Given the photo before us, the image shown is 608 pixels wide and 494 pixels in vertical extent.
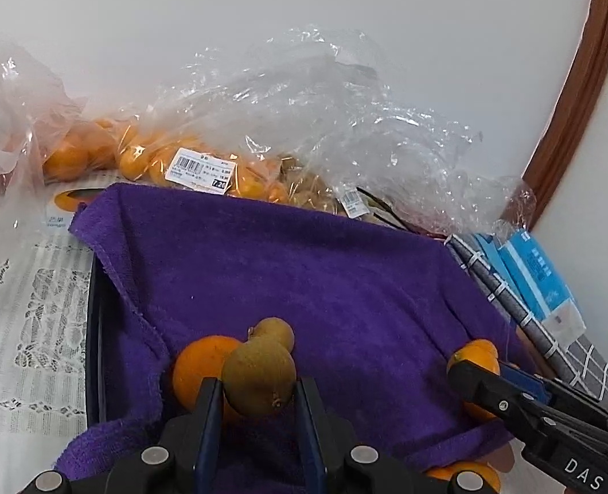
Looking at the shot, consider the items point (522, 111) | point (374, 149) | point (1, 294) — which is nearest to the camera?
point (1, 294)

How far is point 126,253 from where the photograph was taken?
174 millimetres

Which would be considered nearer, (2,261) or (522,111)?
(2,261)

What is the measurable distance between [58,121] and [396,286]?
32.5cm

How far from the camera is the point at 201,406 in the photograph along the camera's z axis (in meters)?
0.091

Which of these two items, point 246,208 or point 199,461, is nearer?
point 199,461

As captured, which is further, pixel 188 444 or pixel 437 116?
pixel 437 116

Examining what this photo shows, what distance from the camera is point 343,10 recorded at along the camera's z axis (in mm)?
363

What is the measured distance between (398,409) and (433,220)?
0.994ft

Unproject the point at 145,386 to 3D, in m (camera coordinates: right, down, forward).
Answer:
(-0.063, 0.055, 0.123)

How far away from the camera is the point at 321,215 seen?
29.9 centimetres

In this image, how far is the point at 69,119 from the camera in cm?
23.9

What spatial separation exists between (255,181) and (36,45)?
29.4cm

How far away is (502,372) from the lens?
19.2 cm

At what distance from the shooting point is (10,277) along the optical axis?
6.12 inches

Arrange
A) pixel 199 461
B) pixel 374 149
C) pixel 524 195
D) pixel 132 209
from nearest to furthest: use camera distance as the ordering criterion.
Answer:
1. pixel 199 461
2. pixel 132 209
3. pixel 374 149
4. pixel 524 195

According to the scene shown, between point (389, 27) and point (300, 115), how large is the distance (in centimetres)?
18.5

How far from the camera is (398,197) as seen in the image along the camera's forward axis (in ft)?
1.378

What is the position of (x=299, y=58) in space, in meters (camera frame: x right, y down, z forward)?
(0.001, -0.224, 0.377)

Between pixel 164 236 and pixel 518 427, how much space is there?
9.35 inches

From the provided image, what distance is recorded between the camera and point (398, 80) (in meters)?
0.442

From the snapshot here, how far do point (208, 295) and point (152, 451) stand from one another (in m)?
0.145

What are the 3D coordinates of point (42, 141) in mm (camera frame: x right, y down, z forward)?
(-194, -91, 208)
